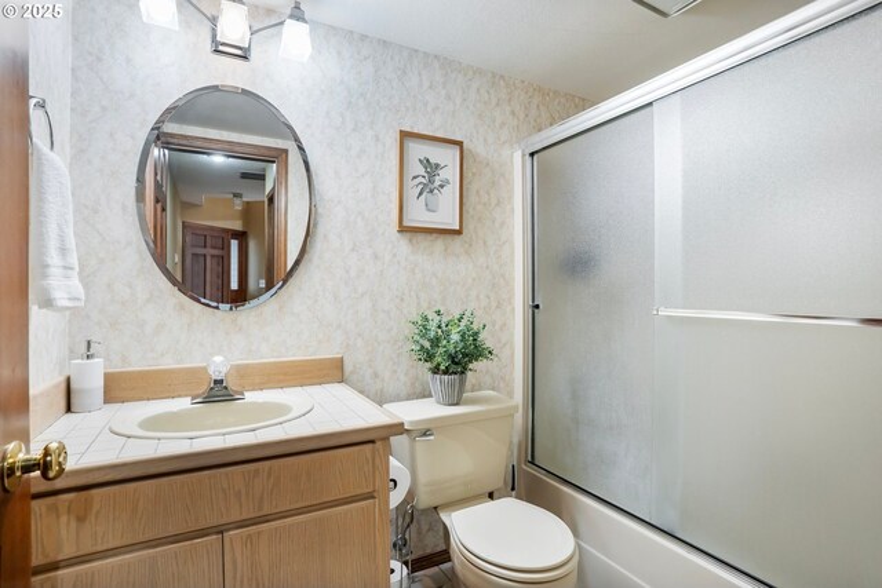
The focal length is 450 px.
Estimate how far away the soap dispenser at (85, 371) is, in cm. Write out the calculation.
Edges: (87, 339), (86, 412)
Real size ≈ 21.6 cm
Size in the image = √((87 − 86)² + (412 − 339)²) = 73 px
Distance from the camera = focal length × real size / size in the image = 450 × 21.6 / 73 = 133.2 cm
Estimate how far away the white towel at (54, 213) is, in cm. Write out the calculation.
Edges: (53, 150), (58, 310)
Real size ≈ 35.7 cm
Size in the image = √((58 − 53)² + (310 − 150)²) = 160 px
Distance from the camera = focal length × real size / size in the image = 450 × 35.7 / 160 = 100.4 cm
